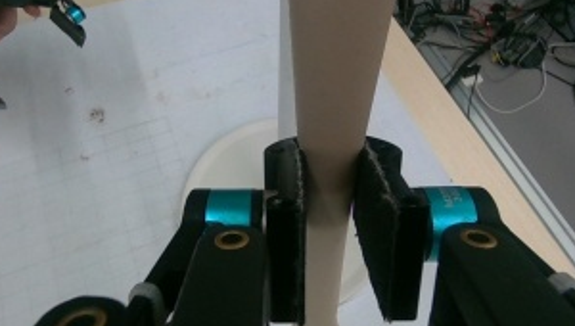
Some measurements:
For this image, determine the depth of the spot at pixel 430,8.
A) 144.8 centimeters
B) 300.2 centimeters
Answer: A
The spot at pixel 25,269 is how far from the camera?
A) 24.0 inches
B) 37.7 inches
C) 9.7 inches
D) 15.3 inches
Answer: D
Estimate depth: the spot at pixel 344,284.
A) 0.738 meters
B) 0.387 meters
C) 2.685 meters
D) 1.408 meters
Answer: B
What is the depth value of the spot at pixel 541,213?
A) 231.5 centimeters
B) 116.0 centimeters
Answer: B
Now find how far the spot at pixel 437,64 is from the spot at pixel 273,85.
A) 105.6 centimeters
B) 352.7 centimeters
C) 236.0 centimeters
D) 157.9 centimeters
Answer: A
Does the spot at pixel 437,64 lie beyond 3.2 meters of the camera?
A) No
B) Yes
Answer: A
